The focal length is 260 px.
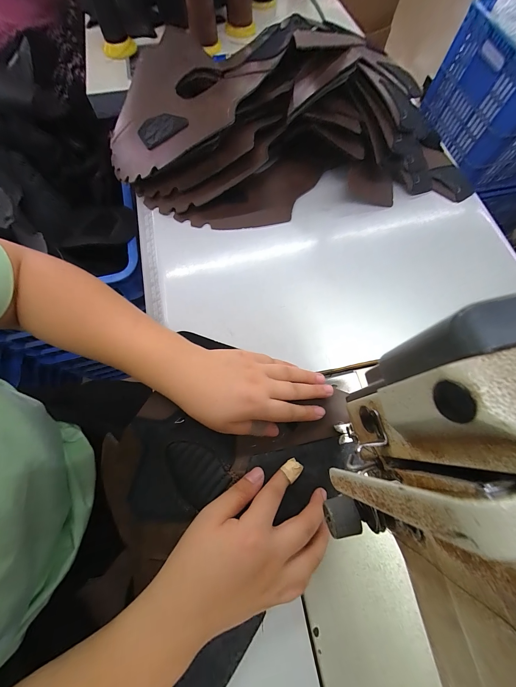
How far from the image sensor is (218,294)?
491mm

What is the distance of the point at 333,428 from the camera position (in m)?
0.286

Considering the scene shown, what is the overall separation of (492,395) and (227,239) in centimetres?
37.5

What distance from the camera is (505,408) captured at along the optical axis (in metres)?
0.073

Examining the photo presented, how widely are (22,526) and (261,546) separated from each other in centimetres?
22.7

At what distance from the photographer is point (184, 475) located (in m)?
0.272

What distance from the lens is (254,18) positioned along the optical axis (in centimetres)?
52.0

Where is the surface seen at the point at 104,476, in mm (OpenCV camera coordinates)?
(-181, 158, 313)

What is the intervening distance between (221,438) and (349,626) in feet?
0.648

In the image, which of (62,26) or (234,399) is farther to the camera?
(62,26)

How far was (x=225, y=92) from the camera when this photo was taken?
14.18 inches

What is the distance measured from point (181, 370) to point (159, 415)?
0.232 ft

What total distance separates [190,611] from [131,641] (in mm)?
43

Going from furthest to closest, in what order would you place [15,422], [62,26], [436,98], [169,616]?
[436,98] → [62,26] → [15,422] → [169,616]

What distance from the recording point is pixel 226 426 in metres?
0.257

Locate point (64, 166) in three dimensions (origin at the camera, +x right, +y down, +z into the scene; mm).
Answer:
(-357, -328, 487)

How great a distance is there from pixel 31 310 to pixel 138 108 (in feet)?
1.146

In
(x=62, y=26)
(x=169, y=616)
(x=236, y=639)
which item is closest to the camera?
(x=169, y=616)

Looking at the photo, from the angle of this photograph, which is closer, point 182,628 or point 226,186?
point 182,628

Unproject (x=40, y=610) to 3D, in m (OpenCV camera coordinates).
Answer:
(-0.264, 0.325, 0.321)

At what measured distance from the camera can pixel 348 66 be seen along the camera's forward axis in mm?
297

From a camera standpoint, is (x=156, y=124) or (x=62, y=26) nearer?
(x=156, y=124)

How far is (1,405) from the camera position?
23.7 cm
